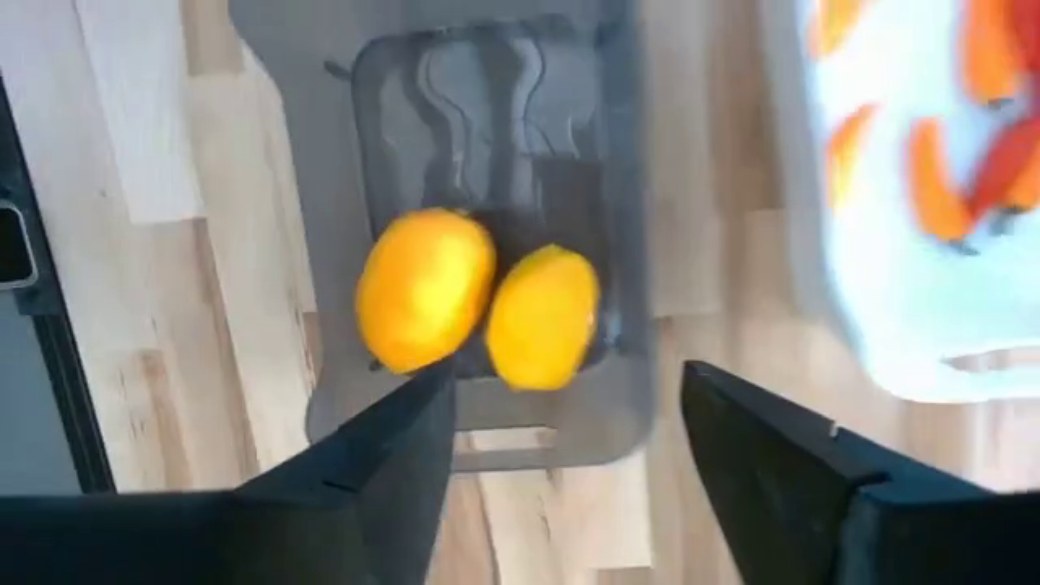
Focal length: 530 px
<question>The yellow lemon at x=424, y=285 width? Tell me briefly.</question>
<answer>Approximately 5.4 centimetres.</answer>
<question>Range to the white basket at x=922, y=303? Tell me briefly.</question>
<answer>24.4 centimetres.</answer>
